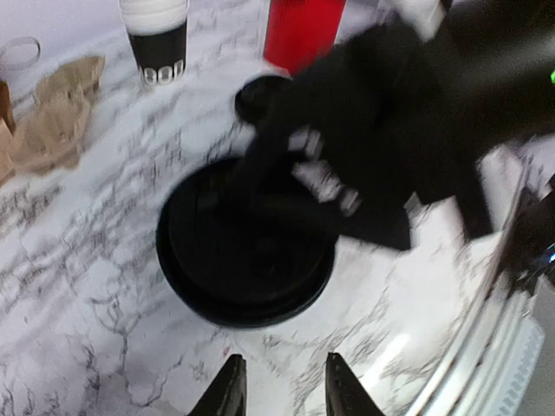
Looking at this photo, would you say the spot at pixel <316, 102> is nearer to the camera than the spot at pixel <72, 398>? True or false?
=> True.
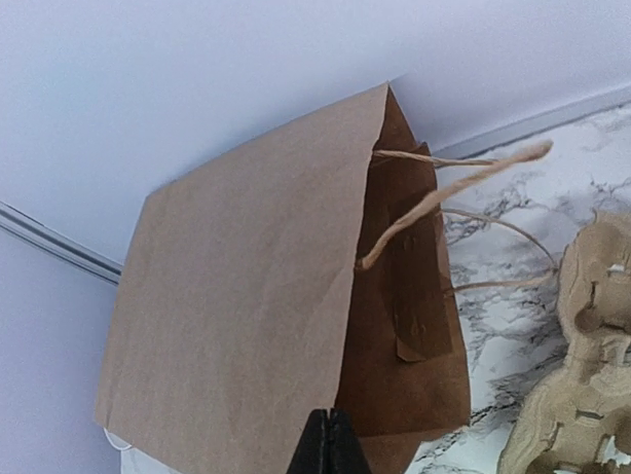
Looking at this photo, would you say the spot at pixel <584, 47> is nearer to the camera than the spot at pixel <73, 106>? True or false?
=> True.
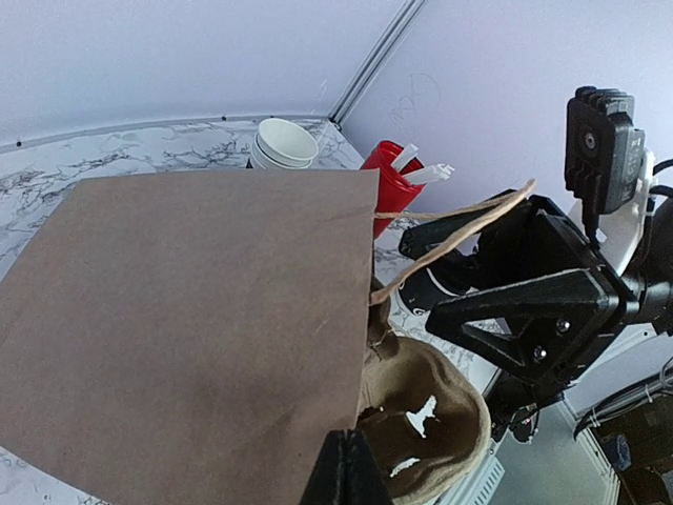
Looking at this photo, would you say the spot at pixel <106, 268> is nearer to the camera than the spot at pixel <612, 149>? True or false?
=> False.
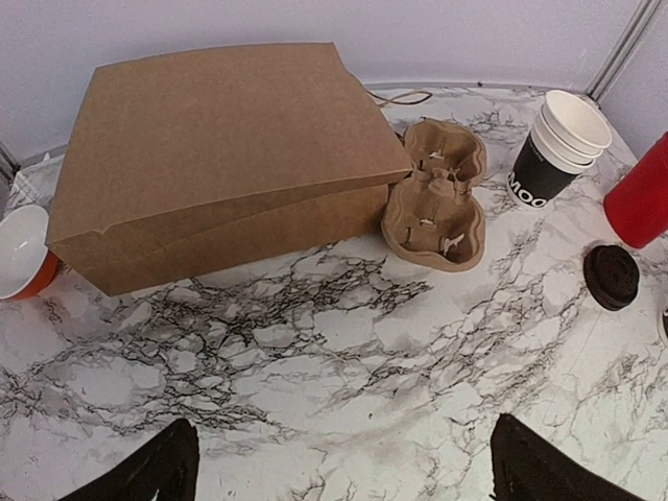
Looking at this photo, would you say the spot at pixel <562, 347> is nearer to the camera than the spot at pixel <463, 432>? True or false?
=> False.
